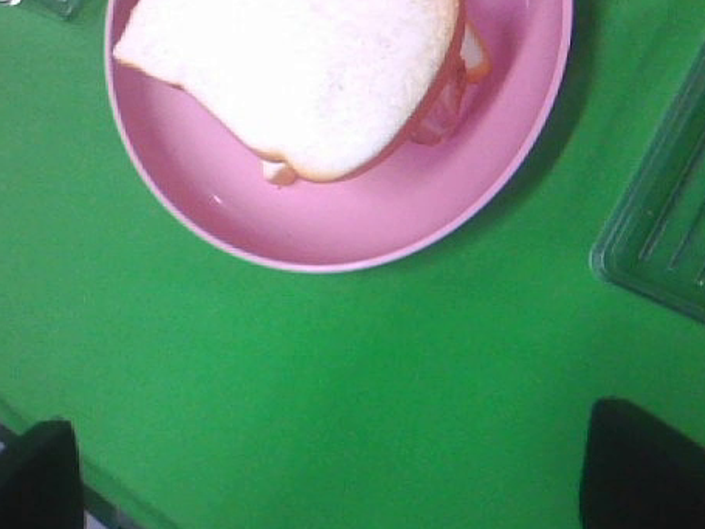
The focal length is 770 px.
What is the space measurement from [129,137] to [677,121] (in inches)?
9.20

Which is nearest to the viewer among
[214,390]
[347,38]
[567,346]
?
[347,38]

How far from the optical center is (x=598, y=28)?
32.5cm

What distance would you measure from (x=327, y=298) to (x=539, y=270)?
9.5 centimetres

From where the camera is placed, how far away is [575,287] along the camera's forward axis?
32.6 cm

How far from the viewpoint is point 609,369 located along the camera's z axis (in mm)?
322

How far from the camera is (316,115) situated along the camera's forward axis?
30.3 cm

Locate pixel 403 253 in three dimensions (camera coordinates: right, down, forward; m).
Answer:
(0.021, -0.004, 0.317)

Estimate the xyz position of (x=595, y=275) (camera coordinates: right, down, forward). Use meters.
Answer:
(0.100, 0.004, 0.324)

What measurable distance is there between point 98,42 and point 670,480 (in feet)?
1.23

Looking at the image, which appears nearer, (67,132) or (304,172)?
(304,172)

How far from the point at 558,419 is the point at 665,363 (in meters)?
0.05

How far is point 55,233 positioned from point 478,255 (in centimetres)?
22.3

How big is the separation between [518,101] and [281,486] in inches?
7.99

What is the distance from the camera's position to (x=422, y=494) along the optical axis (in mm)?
344

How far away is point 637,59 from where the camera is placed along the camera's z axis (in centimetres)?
32.0

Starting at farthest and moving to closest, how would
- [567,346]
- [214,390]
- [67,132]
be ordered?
[67,132] > [214,390] > [567,346]

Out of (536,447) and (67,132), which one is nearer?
(536,447)

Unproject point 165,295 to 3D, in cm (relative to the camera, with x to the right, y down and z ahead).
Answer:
(-9.4, 1.6, 38.5)

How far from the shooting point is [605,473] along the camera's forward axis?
0.363 feet

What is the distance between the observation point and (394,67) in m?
0.29

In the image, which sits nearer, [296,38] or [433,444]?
[296,38]

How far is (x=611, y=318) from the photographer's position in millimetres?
322
